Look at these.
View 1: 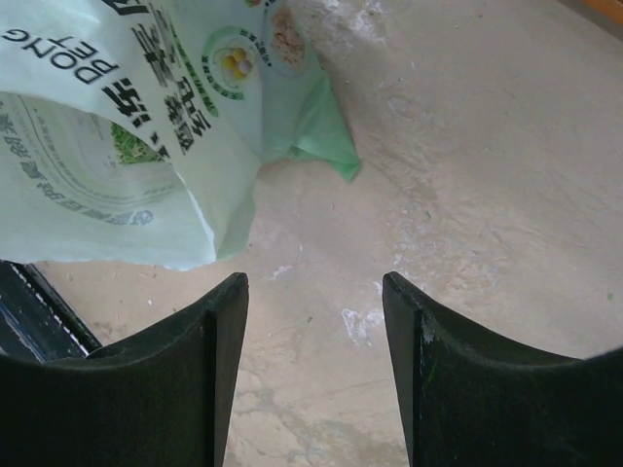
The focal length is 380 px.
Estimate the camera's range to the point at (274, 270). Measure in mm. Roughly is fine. 347 mm.
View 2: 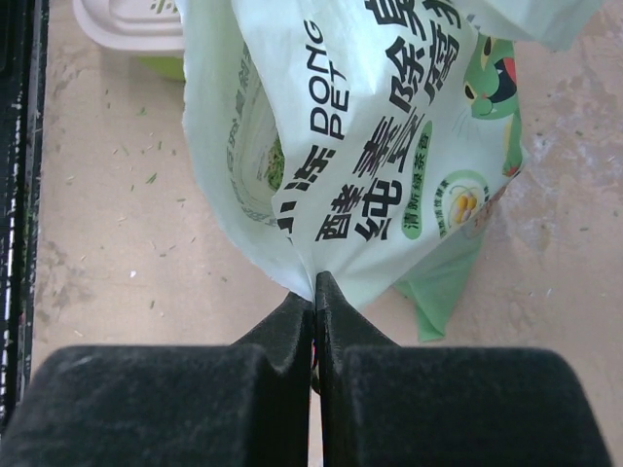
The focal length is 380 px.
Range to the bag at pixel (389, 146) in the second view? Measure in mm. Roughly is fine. 131 mm.
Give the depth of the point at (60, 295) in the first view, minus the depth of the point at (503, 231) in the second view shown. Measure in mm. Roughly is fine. 156 mm.
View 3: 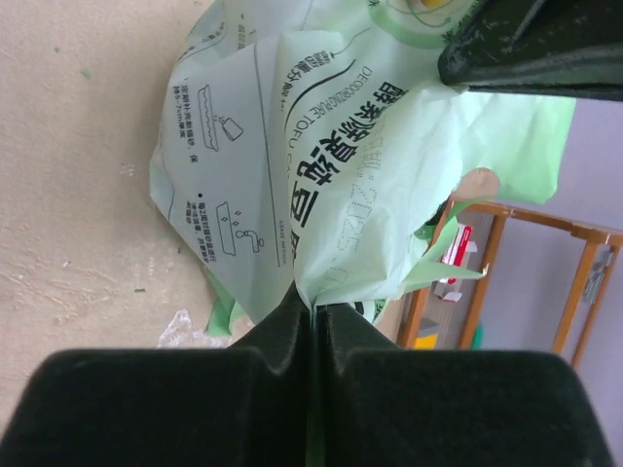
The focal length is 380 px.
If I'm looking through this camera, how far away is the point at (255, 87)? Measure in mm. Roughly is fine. 146 mm.
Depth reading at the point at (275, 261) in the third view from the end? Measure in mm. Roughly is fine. 346 mm.
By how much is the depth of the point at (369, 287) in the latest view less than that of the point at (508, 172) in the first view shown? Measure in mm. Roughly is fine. 160 mm.
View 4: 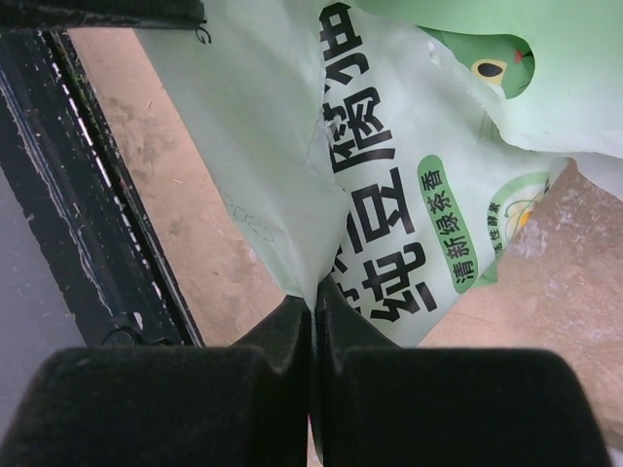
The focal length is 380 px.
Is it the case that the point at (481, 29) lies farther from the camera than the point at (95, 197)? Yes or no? No.
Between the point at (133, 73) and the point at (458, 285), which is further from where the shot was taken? The point at (133, 73).
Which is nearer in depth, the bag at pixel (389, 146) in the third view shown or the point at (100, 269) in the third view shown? The bag at pixel (389, 146) in the third view shown.
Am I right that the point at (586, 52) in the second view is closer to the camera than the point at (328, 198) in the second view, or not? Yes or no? No.
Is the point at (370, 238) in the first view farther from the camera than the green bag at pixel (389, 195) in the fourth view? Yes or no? Yes.
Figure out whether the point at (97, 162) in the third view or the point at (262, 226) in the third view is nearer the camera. The point at (262, 226) in the third view.
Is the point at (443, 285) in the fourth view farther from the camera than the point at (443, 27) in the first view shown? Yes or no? No.
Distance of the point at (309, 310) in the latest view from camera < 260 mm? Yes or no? Yes.
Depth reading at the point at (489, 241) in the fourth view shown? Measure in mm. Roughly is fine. 137 mm.
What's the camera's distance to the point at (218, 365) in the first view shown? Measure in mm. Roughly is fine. 104 mm.
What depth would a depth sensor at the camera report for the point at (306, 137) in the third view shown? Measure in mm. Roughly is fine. 117 mm.
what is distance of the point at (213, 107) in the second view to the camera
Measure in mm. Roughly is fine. 104 mm.
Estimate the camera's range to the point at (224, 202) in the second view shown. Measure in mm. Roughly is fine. 109 mm.
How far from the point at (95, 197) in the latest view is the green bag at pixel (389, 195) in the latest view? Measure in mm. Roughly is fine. 314 mm.
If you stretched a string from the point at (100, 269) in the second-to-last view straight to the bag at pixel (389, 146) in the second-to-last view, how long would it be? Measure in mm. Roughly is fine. 186 mm.
